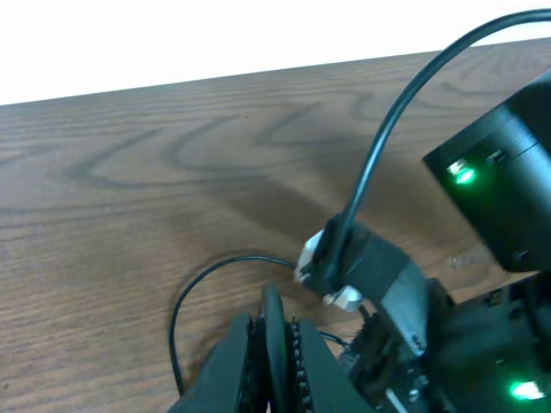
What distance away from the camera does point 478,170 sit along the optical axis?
136 millimetres

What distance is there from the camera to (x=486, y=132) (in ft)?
0.428

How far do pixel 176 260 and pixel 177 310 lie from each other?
46 mm

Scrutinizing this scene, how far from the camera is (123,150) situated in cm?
39.4

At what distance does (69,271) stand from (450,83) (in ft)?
1.810

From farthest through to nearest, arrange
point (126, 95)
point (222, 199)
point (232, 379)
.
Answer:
point (126, 95), point (222, 199), point (232, 379)

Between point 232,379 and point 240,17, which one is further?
point 240,17

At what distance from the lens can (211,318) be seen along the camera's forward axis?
1.096ft

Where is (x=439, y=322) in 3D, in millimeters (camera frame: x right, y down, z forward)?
(80, 57, 181)

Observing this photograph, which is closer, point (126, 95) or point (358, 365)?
point (358, 365)

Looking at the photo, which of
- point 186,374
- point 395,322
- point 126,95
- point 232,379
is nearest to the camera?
point 232,379

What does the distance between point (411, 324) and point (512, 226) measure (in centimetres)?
6.7

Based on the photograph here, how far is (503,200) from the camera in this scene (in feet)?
0.442

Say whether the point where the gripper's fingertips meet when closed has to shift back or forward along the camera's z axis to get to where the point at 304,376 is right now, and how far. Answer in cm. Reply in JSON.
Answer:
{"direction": "back", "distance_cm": 2.9}

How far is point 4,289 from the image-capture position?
0.312 m

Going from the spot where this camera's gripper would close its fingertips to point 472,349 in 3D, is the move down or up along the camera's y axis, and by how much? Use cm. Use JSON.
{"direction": "down", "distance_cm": 2.9}

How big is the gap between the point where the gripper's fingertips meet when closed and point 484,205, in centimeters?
9.8

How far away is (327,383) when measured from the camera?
2.45 inches

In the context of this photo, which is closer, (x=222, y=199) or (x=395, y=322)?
(x=395, y=322)

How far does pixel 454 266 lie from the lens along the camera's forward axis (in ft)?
1.337

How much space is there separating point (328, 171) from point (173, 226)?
0.607 feet

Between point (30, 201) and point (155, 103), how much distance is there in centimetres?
16.7

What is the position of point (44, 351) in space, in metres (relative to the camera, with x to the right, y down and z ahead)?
(-0.186, 0.117, 0.297)

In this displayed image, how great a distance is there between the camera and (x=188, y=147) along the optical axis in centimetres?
41.1

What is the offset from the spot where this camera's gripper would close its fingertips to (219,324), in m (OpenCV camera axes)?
(-0.049, 0.071, 0.238)

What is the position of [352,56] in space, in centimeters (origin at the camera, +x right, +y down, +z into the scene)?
(10.9, -21.1, 52.3)

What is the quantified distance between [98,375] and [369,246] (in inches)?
9.72
